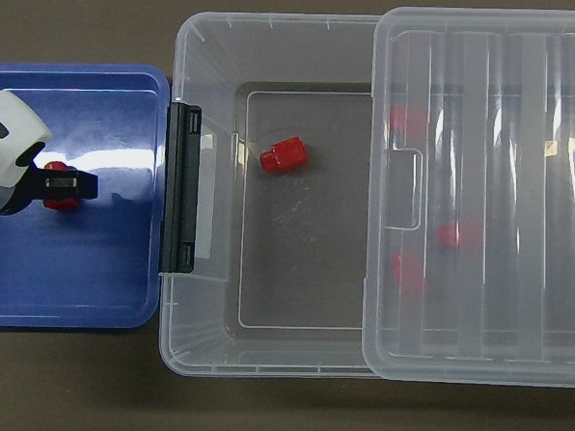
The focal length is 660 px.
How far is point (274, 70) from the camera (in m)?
0.879
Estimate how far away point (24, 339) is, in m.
0.834
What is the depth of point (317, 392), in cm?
83.3
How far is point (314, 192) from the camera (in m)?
0.856
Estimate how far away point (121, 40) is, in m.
0.882
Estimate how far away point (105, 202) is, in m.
0.851
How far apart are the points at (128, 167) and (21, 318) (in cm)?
22.5
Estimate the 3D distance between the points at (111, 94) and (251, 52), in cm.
19.1
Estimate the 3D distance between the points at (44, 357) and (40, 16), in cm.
44.9
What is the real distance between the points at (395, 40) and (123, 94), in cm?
39.3
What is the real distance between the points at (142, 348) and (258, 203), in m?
0.234
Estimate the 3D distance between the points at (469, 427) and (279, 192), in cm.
38.3
